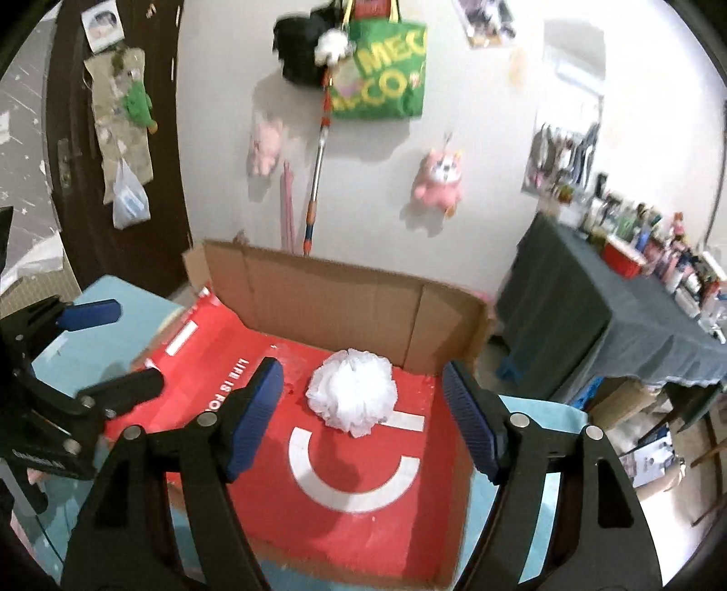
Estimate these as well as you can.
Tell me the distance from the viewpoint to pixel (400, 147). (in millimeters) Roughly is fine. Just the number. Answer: 989
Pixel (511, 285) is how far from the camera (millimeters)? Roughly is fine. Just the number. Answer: 1106
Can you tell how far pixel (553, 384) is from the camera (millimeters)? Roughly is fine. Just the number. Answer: 601
